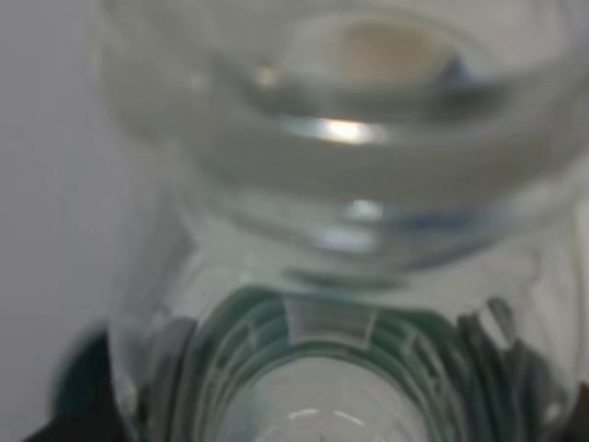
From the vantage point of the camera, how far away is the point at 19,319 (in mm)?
292

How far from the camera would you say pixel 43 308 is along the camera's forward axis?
11.50 inches

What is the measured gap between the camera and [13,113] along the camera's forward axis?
11.46 inches

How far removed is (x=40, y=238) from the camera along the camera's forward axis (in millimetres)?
291

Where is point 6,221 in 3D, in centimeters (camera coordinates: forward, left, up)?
(29.0, 15.1, 0.2)

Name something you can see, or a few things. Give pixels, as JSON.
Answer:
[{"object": "bottle", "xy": [340, 185]}]

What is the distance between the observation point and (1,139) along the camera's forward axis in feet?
0.951

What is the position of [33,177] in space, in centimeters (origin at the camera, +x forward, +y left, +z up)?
(29.1, 13.7, 2.4)

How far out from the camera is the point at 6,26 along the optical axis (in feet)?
0.964

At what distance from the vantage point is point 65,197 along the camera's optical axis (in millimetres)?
292

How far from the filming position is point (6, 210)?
0.951 feet
